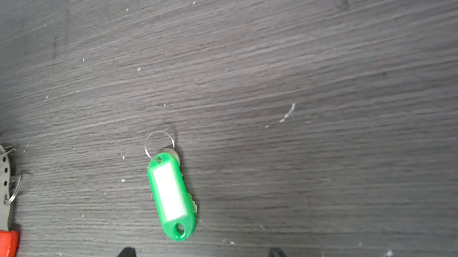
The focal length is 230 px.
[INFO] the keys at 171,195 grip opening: 22 mm
